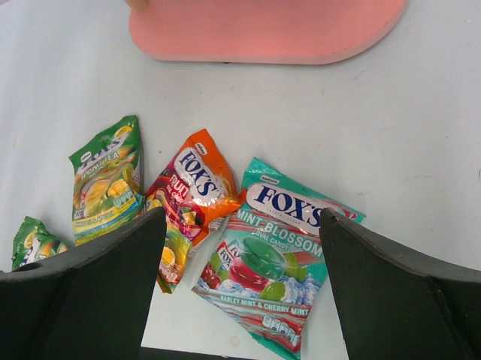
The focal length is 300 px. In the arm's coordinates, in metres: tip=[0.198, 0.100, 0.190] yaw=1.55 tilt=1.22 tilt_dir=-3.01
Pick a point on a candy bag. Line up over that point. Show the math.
Candy bag: pixel (264, 275)
Going straight down, the gripper lands at: (302, 241)
Gap right in the picture ≈ -0.037 m
Gap up in the picture ≈ -0.032 m
Picture right, in the arm's axes = (cos(yaw), sin(yaw)) = (cos(1.55), sin(1.55)) = (0.021, 1.000)
Picture up, in the arm's axes = (-sin(yaw), cos(yaw)) = (-1.000, 0.021)
Move = gap right · picture right + gap up · picture up = -0.037 · (0.021, 1.000) + (-0.032) · (-1.000, 0.021) = (0.031, -0.038) m
New position = tip + move = (0.198, 0.100) + (0.031, -0.038) = (0.229, 0.062) m
Length of the move = √(0.031² + (-0.038)²) = 0.049 m
Lined up before moving (within 0.02 m)? 0.049 ≥ 0.02, so no
